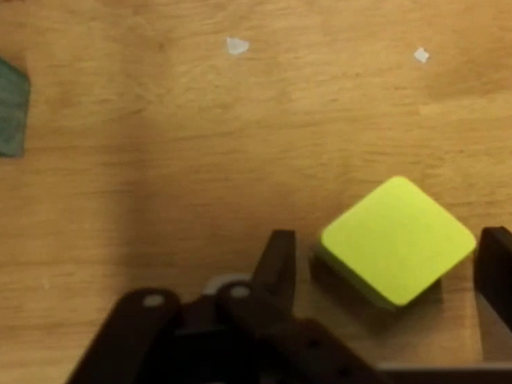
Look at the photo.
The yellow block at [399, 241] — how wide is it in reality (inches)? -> 1.6
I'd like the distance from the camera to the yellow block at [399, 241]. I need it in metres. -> 0.164
